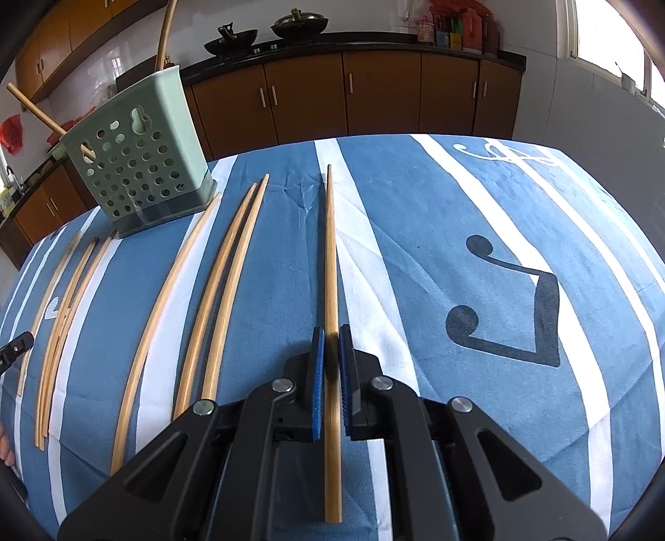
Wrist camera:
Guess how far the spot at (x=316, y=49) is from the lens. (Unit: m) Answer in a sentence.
Along the camera's viewing axis, the spot at (x=316, y=49) is 0.861 metres out.

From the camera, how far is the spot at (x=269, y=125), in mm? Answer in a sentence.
The estimated depth of the spot at (x=269, y=125) from the camera is 1139 millimetres.

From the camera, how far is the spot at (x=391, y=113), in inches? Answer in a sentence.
From the viewpoint of this photo, the spot at (x=391, y=113) is 45.7 inches away.

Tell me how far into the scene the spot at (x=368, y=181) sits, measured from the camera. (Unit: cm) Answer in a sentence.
The spot at (x=368, y=181) appears at a camera distance of 22.6 centimetres.

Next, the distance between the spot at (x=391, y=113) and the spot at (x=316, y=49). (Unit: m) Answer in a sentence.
The distance from the spot at (x=391, y=113) to the spot at (x=316, y=49) is 0.528 metres.

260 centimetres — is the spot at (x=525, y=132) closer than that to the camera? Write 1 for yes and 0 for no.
1

